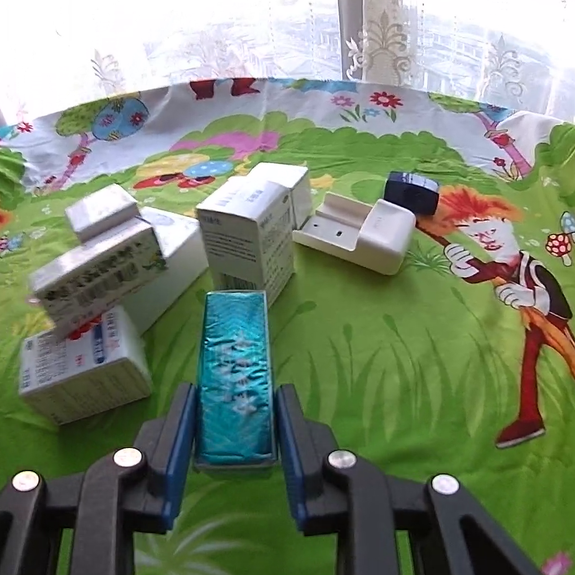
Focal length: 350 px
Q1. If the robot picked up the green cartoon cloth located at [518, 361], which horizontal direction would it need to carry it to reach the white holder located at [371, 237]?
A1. left

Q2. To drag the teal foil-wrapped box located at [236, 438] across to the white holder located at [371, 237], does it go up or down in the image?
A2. up

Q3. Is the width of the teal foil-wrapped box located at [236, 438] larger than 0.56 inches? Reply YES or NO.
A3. YES

